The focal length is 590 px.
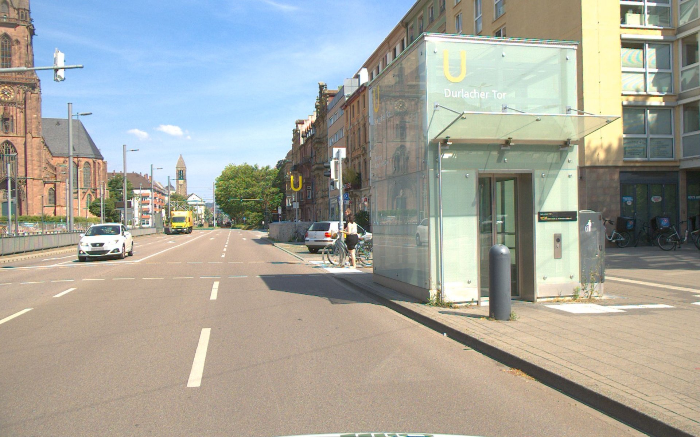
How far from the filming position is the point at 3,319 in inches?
358

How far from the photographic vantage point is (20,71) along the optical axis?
55.7 ft

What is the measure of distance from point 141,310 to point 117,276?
6.31 meters

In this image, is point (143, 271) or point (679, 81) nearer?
point (143, 271)

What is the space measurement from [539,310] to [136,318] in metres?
6.17

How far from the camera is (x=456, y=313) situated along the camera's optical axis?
8.65 m

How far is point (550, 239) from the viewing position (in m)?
10.1

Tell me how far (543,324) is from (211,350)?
14.0 feet

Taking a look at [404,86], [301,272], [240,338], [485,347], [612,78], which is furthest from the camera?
[612,78]

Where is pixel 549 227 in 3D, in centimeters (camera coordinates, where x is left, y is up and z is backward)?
(-333, -21, -1010)

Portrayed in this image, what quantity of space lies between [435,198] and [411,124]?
149 cm

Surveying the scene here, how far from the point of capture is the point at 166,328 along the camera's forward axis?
27.3 feet

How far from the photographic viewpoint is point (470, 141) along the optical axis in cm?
966

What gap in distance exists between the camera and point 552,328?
739 cm

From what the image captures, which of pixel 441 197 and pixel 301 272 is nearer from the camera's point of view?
pixel 441 197

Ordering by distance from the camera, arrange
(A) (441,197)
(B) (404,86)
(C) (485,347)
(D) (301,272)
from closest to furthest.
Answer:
(C) (485,347) → (A) (441,197) → (B) (404,86) → (D) (301,272)

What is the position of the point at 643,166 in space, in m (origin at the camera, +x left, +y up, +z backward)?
(-12.28, 1.95, -25.13)

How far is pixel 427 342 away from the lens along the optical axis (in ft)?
23.3

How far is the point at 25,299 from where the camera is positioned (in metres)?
11.4

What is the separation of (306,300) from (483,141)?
4.16m

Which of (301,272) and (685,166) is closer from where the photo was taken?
(301,272)

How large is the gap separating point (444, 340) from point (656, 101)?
2227cm

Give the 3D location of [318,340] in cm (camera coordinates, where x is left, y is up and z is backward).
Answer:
(46, -149, -736)
